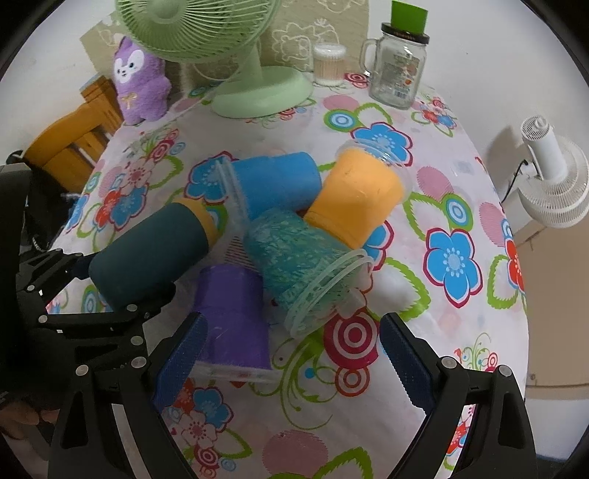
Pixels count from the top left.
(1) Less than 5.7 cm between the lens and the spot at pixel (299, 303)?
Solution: nope
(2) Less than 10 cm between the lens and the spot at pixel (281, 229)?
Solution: nope
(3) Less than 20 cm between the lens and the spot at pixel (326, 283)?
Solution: yep
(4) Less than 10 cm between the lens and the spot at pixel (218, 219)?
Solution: nope
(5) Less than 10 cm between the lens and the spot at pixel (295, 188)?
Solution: nope
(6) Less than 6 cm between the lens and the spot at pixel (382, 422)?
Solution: nope
